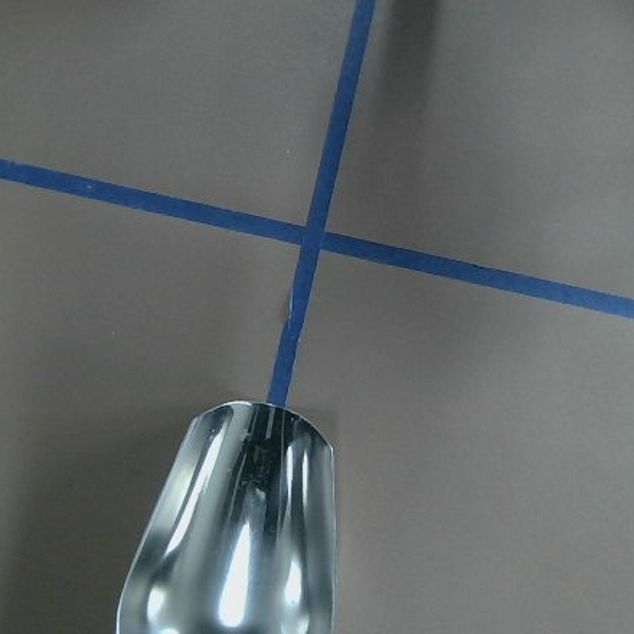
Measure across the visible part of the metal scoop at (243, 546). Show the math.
Actual size ≈ 9.2 cm
Endpoints: (139, 546), (335, 546)
Size in the image = 335 - 139 = 196 px
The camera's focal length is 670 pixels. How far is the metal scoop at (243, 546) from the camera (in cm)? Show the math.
Depth = focal length * actual size / size in the image = 670 * 9.2 / 196 = 31.4 cm
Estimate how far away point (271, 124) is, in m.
0.346
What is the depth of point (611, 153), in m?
0.350
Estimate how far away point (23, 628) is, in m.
0.333
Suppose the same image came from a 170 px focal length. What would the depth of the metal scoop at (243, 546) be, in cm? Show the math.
Depth = focal length * actual size / size in the image = 170 * 9.2 / 196 = 8.0 cm
